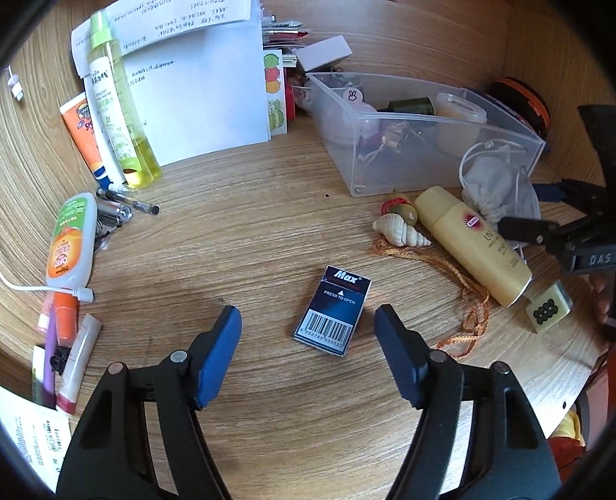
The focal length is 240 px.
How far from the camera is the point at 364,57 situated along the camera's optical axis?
286 millimetres

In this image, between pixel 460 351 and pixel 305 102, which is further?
pixel 305 102

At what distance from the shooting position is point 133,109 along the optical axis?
0.547 feet

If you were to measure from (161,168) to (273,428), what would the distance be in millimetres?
280

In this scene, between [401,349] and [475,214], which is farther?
[475,214]

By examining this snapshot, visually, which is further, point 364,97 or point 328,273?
point 364,97

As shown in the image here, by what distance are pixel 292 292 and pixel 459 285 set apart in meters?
0.108

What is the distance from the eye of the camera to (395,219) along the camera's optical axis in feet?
0.475

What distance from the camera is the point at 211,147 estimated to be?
239 millimetres

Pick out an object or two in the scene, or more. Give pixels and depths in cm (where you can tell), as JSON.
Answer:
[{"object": "bin", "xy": [512, 135]}, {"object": "seashell", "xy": [399, 231], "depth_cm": 14.2}, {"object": "yellow sunscreen bottle", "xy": [471, 240], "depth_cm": 12.4}, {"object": "orange cord", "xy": [452, 270]}, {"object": "mahjong tile", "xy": [547, 310]}, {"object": "spray bottle", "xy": [120, 107]}]

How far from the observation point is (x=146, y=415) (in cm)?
8.3

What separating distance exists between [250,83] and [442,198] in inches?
8.39

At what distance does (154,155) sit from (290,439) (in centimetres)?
28.6

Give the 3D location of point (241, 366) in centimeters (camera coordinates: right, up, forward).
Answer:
(-3.3, -6.0, 10.6)

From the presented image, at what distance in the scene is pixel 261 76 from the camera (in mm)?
195

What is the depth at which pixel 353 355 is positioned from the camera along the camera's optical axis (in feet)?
0.360

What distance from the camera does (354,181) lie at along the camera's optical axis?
171mm

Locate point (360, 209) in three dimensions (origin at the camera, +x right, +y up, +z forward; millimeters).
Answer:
(40, 30, 175)
